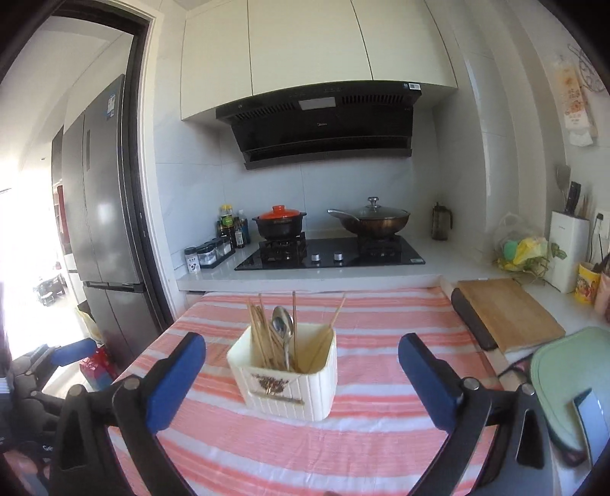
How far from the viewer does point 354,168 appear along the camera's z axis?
114.6 centimetres

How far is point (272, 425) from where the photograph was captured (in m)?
0.322

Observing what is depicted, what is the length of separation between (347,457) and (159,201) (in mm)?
980

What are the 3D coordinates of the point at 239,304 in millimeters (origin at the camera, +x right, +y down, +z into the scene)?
(-201, 135, 748)

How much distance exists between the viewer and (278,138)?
1025 millimetres

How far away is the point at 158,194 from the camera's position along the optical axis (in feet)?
2.516

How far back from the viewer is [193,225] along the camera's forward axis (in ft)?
3.338

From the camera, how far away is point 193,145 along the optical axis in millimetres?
972

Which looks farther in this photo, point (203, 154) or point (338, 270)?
point (203, 154)

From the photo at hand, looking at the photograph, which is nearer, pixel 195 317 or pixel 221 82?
pixel 195 317

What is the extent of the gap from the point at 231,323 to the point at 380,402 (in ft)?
1.507

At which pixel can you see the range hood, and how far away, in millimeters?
(324,118), 925 millimeters

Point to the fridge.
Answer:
(102, 183)

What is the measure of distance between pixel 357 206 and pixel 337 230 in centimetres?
17.5

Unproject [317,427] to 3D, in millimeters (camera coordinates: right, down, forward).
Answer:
(26, 267, 312)

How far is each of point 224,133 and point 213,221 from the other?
0.551 metres

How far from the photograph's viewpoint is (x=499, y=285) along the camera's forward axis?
0.490 meters

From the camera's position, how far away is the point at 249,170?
1.247 metres

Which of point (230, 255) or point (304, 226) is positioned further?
point (304, 226)
